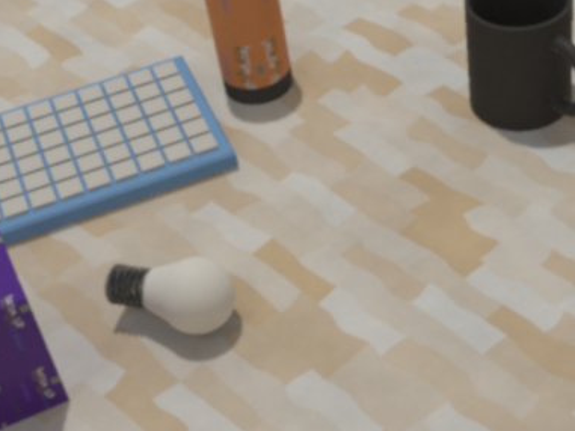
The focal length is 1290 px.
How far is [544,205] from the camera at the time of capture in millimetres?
831

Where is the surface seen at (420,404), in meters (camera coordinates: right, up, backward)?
(0.075, -0.107, -0.728)

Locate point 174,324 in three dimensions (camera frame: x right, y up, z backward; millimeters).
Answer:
(-67, -65, -774)

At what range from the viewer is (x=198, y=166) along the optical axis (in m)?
0.889

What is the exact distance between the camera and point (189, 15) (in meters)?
1.046

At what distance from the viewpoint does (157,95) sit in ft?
3.106

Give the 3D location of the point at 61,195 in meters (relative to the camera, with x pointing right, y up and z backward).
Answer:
(-0.151, 0.013, -0.880)

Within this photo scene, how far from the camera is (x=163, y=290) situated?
77.0 cm

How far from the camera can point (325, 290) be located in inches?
31.65

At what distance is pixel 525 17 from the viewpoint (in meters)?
0.904

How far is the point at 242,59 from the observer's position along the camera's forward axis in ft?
3.027

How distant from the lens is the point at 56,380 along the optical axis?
29.66 inches
